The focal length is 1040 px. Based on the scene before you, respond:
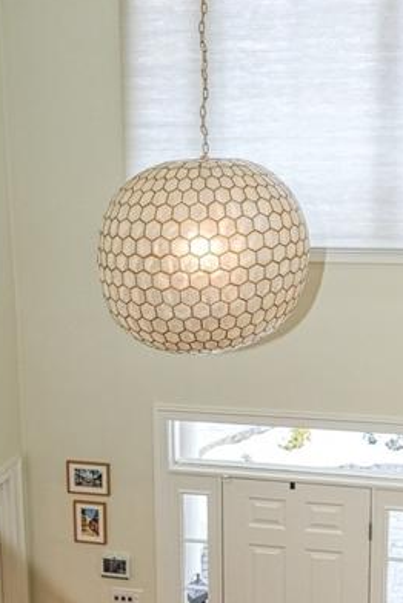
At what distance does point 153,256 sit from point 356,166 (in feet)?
9.52

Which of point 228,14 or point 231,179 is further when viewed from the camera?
point 228,14

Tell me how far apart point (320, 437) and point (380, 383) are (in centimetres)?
55

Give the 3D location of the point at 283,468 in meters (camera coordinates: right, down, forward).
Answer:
(0.47, 0.96, 5.93)

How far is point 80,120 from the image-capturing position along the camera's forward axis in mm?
5767

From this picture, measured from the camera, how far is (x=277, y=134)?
18.1 ft

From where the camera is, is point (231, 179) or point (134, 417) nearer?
point (231, 179)

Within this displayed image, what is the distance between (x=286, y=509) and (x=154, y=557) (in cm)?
86

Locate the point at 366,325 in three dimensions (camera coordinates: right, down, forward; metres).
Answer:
(0.89, 0.13, 5.59)

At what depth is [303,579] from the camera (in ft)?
19.5

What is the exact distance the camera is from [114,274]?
9.47 feet

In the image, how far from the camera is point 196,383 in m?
5.88

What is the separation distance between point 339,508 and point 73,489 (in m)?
1.58

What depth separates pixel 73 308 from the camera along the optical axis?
5967mm

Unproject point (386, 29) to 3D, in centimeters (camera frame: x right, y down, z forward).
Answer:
(93, -136, 533)

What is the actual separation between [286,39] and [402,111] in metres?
0.70

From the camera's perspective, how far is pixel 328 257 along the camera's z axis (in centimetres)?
555

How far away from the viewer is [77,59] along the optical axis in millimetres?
5710

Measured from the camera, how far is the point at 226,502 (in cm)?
600

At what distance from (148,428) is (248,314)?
3243mm
